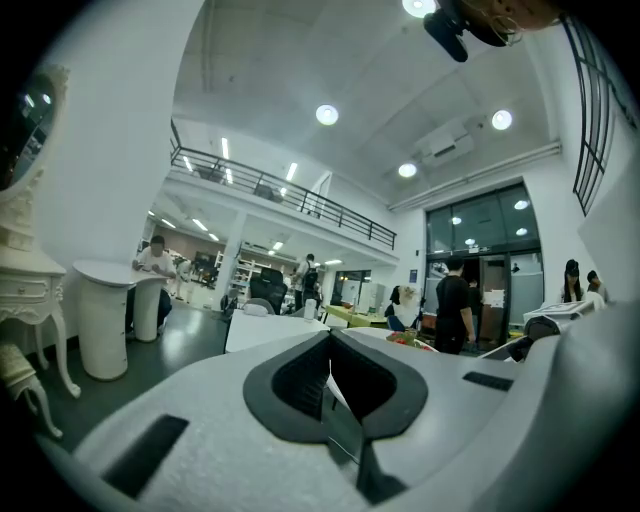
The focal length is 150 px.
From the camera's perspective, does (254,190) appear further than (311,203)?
No

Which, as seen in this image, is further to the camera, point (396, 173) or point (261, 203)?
point (396, 173)

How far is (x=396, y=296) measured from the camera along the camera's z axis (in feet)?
17.083

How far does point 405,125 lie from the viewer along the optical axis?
3.228 m

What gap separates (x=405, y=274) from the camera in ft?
18.029

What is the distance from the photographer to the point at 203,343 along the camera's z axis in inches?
63.15

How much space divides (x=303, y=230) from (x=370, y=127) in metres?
3.678

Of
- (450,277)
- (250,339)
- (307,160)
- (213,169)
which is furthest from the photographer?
(307,160)

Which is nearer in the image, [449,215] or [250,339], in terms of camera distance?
[250,339]

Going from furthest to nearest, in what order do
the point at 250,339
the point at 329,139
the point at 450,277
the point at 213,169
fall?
1. the point at 329,139
2. the point at 213,169
3. the point at 450,277
4. the point at 250,339

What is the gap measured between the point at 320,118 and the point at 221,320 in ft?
17.492

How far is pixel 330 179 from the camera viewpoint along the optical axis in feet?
17.098

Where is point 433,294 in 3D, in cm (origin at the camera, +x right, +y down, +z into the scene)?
(393.4, 137.3, 464.9)

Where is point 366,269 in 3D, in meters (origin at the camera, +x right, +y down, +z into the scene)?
(2.102, 0.651, 7.246)

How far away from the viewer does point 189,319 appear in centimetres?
217.3

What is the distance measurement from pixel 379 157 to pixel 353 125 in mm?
1531

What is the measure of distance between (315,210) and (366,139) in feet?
9.326

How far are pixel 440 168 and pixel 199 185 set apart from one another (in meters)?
7.440

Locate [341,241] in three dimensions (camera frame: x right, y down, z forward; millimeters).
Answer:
(572, -473, 4791)

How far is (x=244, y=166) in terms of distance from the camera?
11.937 ft

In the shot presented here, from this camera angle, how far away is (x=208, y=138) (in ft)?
13.233

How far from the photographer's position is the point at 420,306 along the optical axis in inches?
171.97

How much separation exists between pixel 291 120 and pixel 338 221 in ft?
11.491
